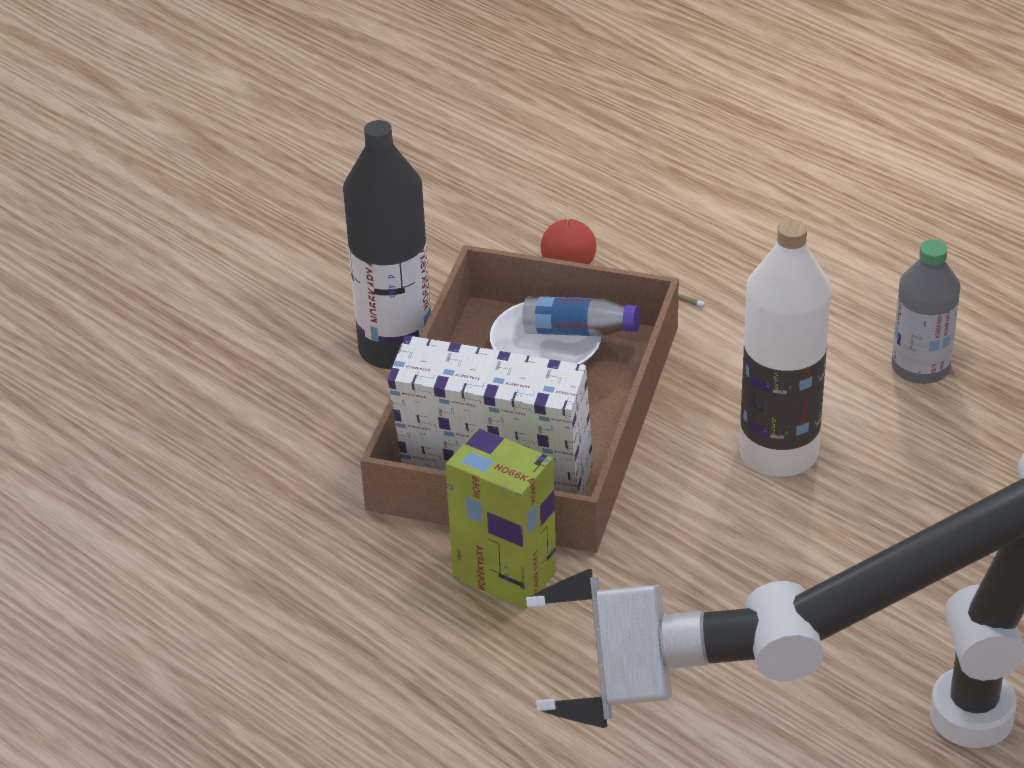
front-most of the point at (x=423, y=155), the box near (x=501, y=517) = the box near (x=501, y=517)
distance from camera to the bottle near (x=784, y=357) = 2.51 m
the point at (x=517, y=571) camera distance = 2.46 m
